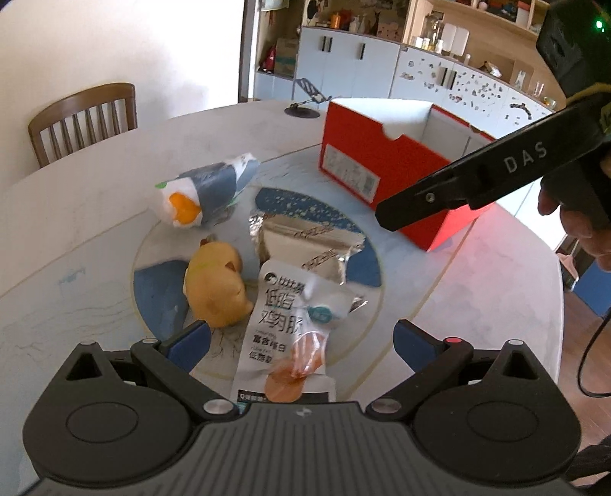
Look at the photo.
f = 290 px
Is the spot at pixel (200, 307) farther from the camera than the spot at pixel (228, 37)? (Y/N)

N

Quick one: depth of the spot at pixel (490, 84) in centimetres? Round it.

127 cm

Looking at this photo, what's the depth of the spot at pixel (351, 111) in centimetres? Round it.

31 cm

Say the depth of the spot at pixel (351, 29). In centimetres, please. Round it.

187 cm

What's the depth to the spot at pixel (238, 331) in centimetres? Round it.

21 cm

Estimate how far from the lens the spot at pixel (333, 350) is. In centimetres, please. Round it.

21 cm

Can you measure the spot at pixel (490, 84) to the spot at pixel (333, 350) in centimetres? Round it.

194 cm

